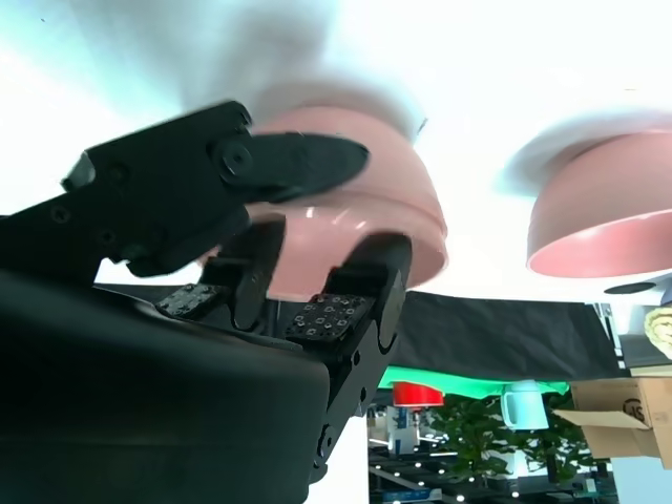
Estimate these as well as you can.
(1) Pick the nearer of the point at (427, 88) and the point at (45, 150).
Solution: The point at (427, 88) is nearer.
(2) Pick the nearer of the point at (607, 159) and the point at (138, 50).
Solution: The point at (138, 50) is nearer.
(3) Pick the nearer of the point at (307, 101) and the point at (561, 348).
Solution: The point at (307, 101) is nearer.
